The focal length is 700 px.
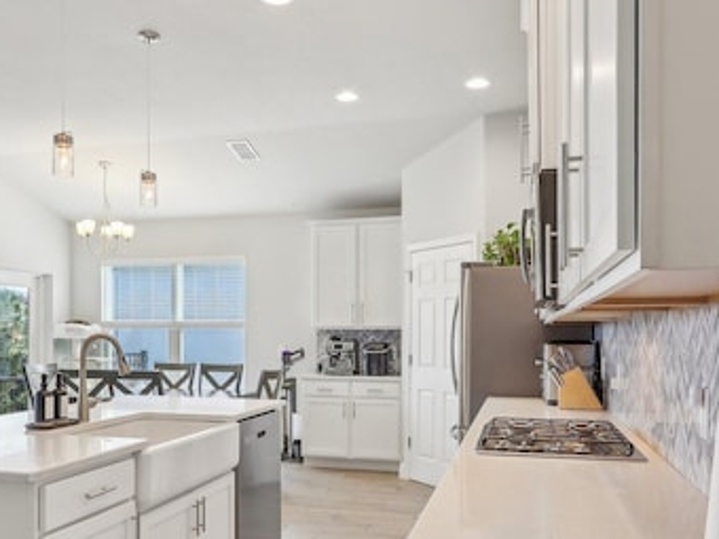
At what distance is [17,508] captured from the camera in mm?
1811

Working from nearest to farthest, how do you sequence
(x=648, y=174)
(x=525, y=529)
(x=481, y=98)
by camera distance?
1. (x=648, y=174)
2. (x=525, y=529)
3. (x=481, y=98)

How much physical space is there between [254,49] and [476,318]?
2.02 m

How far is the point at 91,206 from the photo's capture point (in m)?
7.58

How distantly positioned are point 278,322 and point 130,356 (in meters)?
1.86

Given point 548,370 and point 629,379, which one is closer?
point 629,379

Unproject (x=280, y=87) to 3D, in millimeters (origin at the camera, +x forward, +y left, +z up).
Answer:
(4816, 543, 1215)

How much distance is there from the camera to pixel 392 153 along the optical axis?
6.15 m

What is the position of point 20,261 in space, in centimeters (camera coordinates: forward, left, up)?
(710, 353, 8)

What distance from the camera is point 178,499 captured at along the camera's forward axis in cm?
265

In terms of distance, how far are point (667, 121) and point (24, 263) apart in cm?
748

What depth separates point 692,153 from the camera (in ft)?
2.39

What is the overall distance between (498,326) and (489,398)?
1.36 ft

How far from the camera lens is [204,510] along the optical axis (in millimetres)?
2875

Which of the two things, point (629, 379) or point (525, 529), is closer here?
point (525, 529)

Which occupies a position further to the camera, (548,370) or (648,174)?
(548,370)

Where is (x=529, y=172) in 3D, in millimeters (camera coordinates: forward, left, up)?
(2166, -511, 287)

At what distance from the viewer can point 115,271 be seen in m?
7.97

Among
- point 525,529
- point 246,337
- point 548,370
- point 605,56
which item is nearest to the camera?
point 605,56

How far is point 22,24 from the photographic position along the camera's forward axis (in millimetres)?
3776

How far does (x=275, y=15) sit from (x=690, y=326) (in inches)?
110

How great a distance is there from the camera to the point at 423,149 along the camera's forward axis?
6045 millimetres

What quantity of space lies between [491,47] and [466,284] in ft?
4.57
